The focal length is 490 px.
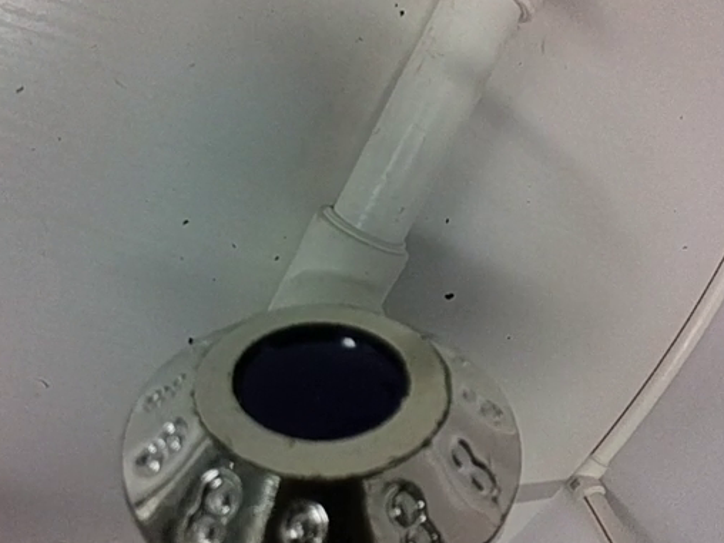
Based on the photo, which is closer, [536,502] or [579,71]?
[579,71]

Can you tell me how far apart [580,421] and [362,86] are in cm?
33.5

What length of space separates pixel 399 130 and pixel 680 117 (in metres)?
0.208

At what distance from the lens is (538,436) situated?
341mm

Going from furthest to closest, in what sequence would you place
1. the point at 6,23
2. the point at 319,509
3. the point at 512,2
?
the point at 512,2 → the point at 6,23 → the point at 319,509

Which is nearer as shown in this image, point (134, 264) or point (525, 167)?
point (134, 264)

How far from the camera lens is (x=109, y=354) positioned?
6.27 inches

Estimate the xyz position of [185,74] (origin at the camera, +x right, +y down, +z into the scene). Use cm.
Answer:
(-5.0, -5.7, 12.7)

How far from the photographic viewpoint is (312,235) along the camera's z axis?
15.3cm

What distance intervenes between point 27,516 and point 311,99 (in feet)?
0.748

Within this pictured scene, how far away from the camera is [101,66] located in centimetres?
11.5

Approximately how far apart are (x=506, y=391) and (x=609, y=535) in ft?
0.776

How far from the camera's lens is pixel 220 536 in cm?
6.5

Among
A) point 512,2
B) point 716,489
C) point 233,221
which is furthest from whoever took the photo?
point 716,489

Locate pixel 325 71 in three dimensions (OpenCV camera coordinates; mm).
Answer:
(-11, -63, 145)

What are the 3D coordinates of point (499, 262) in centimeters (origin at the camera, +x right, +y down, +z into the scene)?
(6.4, -0.4, 22.3)

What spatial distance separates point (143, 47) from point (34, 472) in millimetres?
179

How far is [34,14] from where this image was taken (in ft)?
0.325

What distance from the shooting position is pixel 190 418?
78mm

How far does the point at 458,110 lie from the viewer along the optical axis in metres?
0.142

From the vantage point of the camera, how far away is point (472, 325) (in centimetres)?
23.6

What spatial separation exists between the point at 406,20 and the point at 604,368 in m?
0.298

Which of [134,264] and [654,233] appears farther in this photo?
[654,233]
